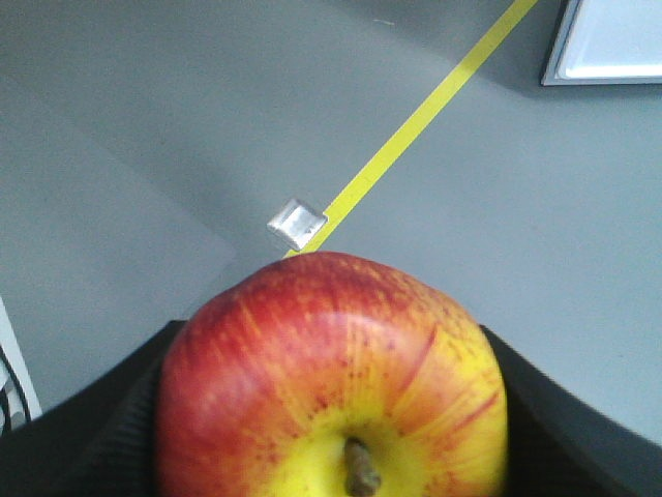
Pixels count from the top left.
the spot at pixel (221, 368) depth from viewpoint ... 0.1 m
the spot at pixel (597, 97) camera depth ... 1.3 m
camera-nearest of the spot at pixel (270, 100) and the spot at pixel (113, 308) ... the spot at pixel (113, 308)
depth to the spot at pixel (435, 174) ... 1.3 m
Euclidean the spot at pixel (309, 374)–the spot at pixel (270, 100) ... 1.5 m
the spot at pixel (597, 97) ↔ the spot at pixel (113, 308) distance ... 1.3 m
